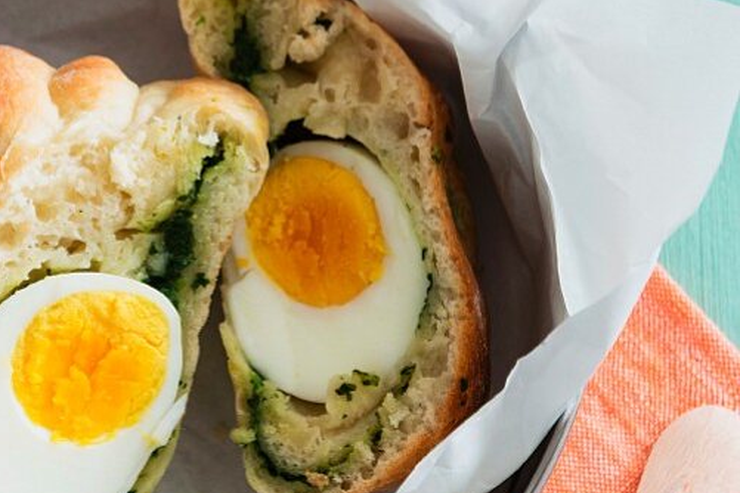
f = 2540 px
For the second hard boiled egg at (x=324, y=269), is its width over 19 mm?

Yes.

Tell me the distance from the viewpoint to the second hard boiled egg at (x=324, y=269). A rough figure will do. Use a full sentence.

The second hard boiled egg at (x=324, y=269) appears at a camera distance of 524 mm.

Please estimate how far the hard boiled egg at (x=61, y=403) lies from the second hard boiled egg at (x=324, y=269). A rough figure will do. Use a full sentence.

The 3D distance between the hard boiled egg at (x=61, y=403) and the second hard boiled egg at (x=324, y=269) comes to 61 mm.

